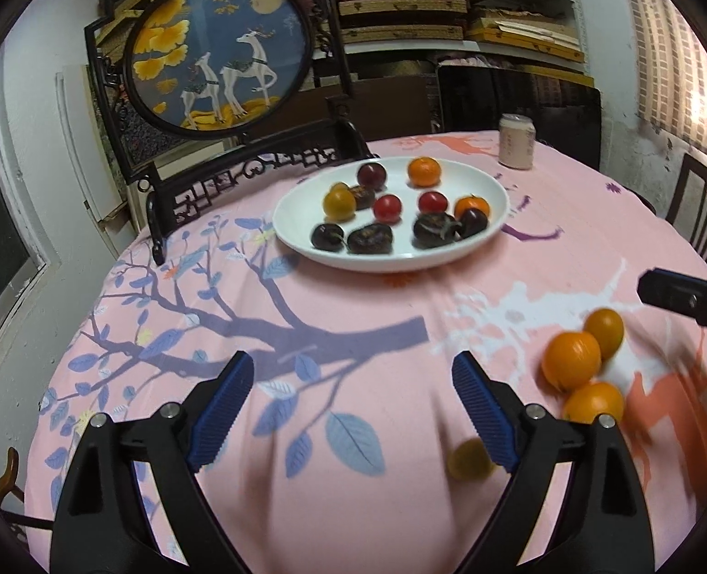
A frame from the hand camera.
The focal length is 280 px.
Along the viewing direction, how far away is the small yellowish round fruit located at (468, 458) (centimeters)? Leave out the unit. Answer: 10.8
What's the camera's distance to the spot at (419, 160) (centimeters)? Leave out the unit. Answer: 33.7
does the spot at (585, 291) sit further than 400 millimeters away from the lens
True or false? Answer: false
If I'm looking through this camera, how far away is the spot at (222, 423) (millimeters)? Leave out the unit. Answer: 79
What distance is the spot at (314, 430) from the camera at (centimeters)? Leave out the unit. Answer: 14.8
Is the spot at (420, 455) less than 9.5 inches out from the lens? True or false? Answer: true
